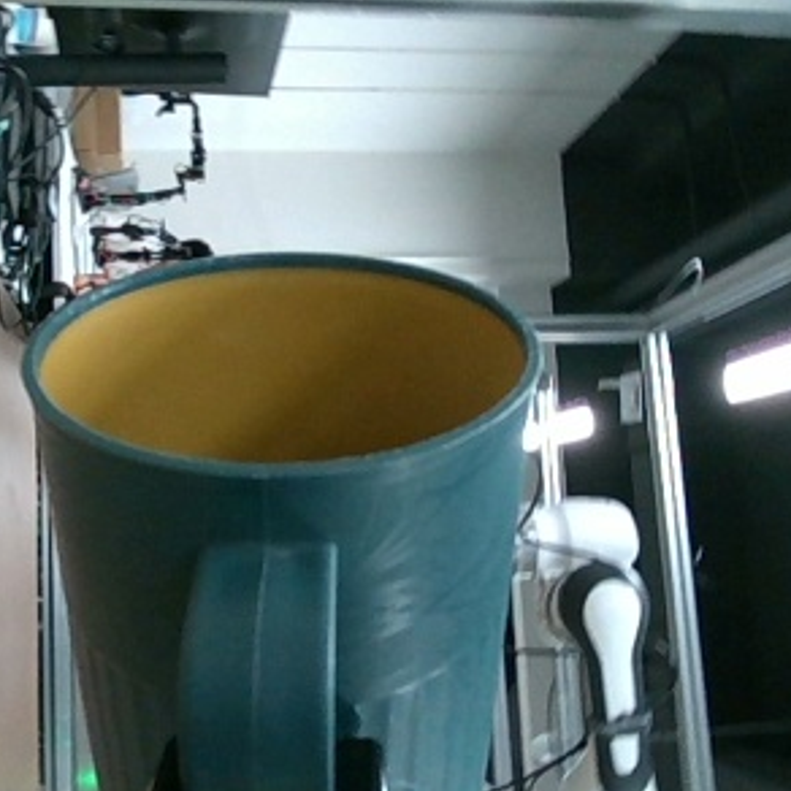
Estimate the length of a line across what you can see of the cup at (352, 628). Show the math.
Actual size ≈ 6.8 cm
Edges: (78, 677), (508, 601)
Size in the image = √((508 − 78)² + (677 − 601)²) = 437 px
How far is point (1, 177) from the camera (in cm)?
134.1
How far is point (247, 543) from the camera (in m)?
0.134
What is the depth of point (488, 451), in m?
0.146
